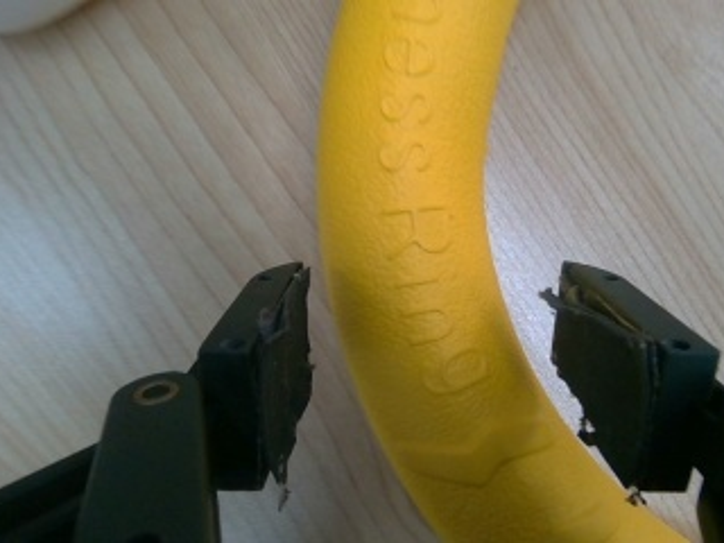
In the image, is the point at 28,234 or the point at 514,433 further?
the point at 28,234

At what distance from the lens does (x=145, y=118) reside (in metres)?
0.15

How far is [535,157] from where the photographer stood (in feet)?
0.46

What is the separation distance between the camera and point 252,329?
0.244 feet

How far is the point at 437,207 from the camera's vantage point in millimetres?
101

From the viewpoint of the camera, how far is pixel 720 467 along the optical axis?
6.2 cm

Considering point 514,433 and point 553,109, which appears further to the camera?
point 553,109

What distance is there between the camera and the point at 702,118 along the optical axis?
0.14 meters

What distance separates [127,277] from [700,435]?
0.466ft

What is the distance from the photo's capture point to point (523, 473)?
3.84 inches

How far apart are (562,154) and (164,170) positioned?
0.12 metres

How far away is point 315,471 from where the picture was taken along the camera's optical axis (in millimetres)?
141

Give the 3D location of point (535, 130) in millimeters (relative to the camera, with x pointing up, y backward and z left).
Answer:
(42, -142, -51)

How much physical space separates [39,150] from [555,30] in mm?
156

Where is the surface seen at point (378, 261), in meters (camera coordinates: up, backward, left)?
(0.002, -0.102, -0.004)

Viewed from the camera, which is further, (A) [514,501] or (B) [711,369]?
(A) [514,501]

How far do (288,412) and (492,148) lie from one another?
0.10m

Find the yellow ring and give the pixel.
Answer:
(410,170)
